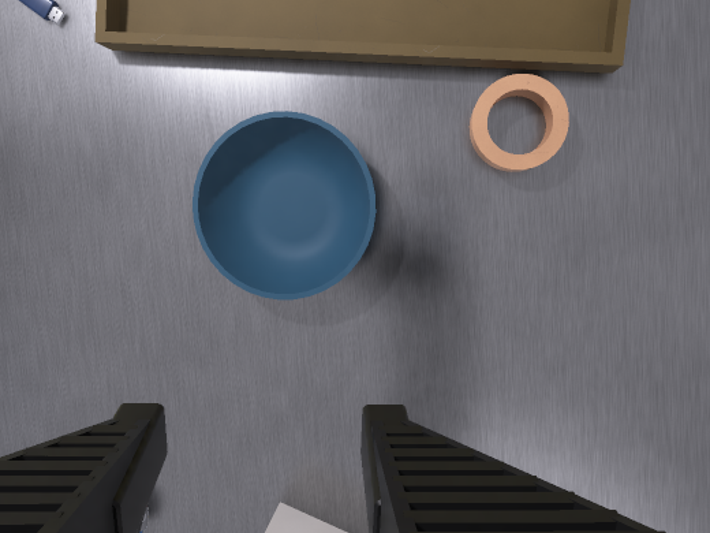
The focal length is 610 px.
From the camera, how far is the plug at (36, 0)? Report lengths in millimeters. Looks like 343 mm.
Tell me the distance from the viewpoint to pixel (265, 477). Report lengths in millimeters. I'd say 361 mm.
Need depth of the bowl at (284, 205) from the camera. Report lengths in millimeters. The camera is 340 mm from the bowl at (284, 205).
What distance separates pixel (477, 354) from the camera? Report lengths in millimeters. I'd say 339 mm.
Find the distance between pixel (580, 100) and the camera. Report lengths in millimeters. 320 mm.
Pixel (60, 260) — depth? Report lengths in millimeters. Depth: 363 mm.
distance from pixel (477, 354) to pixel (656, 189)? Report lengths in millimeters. About 127 mm, straight-line.
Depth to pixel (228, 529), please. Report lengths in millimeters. About 367 mm.
